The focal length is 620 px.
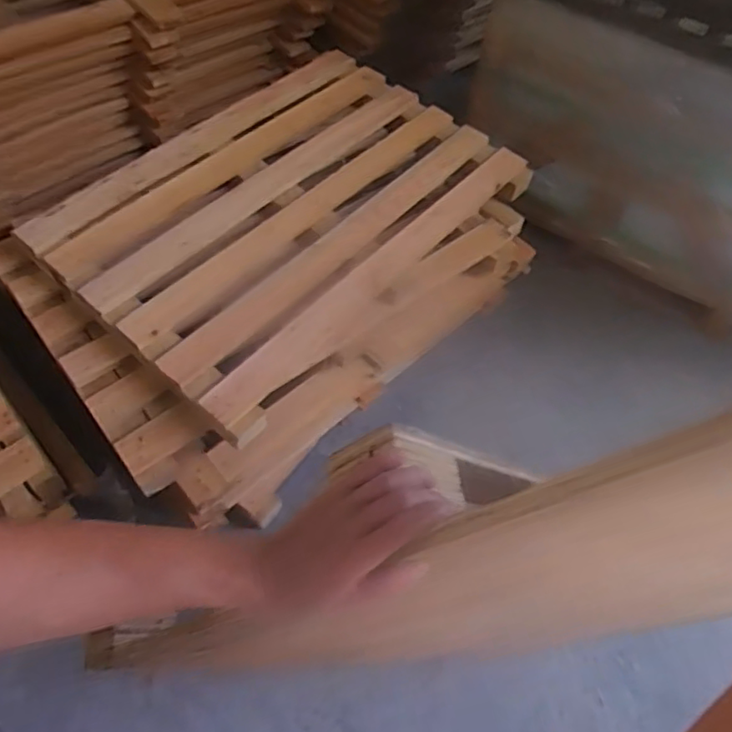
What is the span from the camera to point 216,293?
1360mm

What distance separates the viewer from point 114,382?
4.257ft

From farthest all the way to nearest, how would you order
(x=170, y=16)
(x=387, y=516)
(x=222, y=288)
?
(x=170, y=16) → (x=222, y=288) → (x=387, y=516)

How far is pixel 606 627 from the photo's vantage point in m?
1.150

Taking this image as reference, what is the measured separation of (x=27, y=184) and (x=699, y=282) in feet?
6.439

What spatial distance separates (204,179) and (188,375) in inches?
22.15

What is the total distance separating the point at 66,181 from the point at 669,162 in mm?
1706

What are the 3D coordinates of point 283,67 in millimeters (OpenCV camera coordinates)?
(-267, -964, 1986)

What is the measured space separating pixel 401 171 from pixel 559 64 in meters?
0.552

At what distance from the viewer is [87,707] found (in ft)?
4.350

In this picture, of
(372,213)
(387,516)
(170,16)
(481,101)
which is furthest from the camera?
(481,101)

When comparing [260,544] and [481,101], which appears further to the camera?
[481,101]

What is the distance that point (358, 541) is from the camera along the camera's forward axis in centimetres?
46.5

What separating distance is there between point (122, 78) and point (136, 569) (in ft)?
5.569

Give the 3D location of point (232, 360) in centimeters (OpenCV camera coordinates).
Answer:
(-27.0, -1.2, 125.8)

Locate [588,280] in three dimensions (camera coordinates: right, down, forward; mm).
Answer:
(796, -308, 2204)

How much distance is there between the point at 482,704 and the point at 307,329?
90.1 cm

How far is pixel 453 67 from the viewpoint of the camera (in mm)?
2589

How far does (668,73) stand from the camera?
1.532m

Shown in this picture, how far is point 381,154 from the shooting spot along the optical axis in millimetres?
1625

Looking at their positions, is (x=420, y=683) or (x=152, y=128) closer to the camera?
(x=420, y=683)

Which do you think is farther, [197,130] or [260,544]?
[197,130]

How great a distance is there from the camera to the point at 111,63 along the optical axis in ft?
5.611
